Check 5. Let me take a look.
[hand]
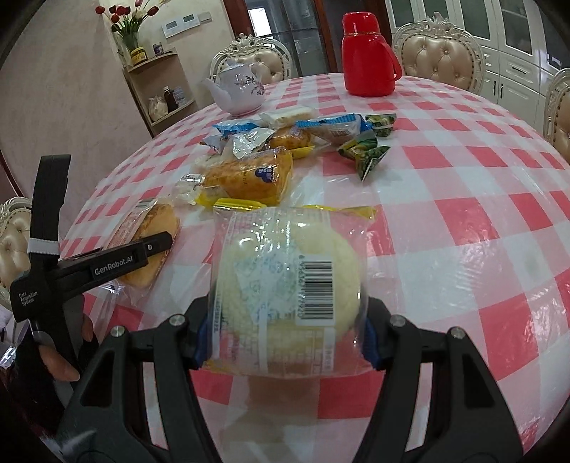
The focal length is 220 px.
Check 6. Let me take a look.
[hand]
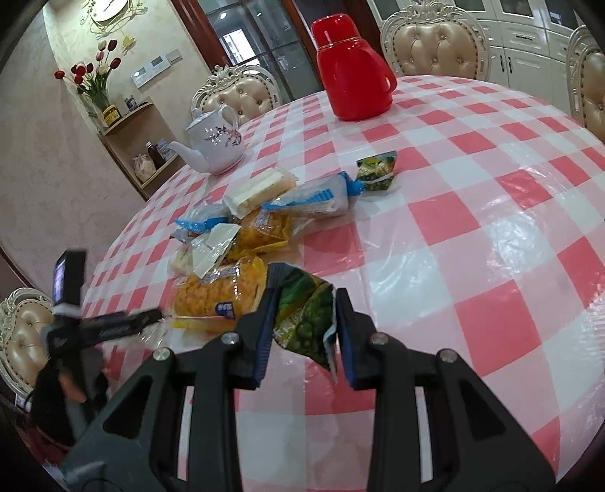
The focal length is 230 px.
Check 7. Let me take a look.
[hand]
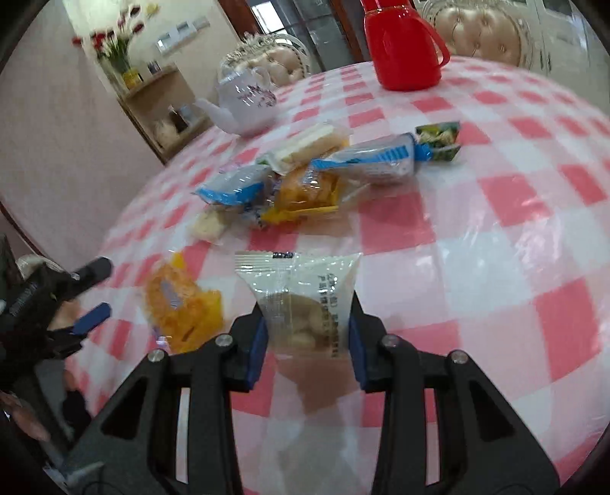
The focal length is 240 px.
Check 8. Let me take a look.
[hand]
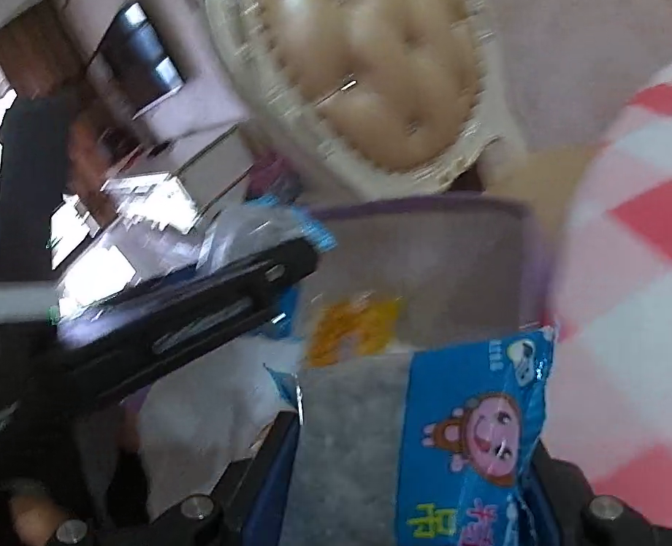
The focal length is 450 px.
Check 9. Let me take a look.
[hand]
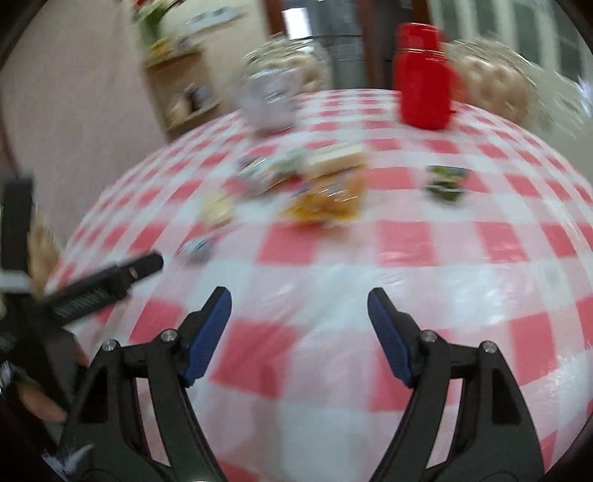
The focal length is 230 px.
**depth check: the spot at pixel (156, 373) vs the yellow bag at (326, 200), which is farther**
The yellow bag at (326, 200) sits farther back.

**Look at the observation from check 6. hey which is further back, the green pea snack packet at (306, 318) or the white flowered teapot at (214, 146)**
The farther one is the white flowered teapot.

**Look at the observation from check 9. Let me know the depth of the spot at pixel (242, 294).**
Approximately 19 cm.

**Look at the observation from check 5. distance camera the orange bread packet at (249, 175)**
The depth is 19 cm.

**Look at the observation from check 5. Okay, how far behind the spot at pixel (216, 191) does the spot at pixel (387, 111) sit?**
Roughly 13 cm farther from the camera.

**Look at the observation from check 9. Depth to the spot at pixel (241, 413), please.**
Estimated at 11 cm.

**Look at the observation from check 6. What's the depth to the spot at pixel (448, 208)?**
Looks like 19 cm.

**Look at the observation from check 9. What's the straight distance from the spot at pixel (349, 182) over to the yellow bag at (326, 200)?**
I'd say 3 cm.

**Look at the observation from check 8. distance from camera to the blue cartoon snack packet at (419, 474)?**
Estimated at 9 cm.

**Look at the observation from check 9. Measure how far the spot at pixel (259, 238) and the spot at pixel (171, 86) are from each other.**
That's roughly 125 cm.

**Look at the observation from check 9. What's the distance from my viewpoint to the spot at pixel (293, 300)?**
Depth: 17 cm.

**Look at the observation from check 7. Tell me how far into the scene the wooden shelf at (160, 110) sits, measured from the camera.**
The camera is 94 cm from the wooden shelf at (160, 110).

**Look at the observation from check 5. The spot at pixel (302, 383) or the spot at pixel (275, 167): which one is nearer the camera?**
The spot at pixel (302, 383).

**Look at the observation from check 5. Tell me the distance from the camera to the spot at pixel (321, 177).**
I'd estimate 22 cm.

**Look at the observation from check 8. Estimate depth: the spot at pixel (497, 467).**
Close to 8 cm.

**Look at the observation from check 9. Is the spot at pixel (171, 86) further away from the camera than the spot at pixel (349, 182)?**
yes

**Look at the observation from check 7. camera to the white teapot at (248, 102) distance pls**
Close to 40 cm.

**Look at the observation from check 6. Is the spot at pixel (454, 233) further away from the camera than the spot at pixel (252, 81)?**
no

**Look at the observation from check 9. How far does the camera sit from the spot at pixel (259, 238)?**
About 23 cm.

